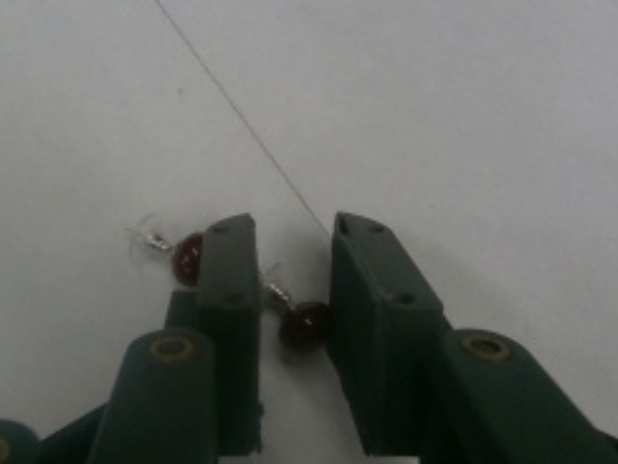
does the camera sit more than 6.5 inches from the surface at [97, 277]
Yes or no? No.
depth of the surface at [69, 54]
A rough figure will do. 5 inches.
i need the depth for the surface at [396, 34]
A rough figure will do. 5 inches.
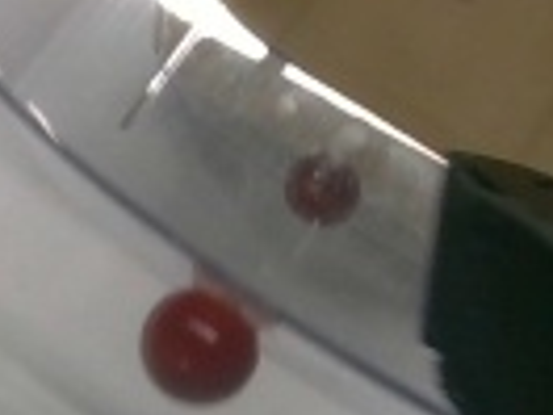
does the camera sit more than 20 inches from the surface at [404, 362]
Yes or no? No.
depth of the surface at [412, 98]
A rough figure will do. 11 inches.
i need the depth for the surface at [458, 303]
A rough figure will do. 4 inches.
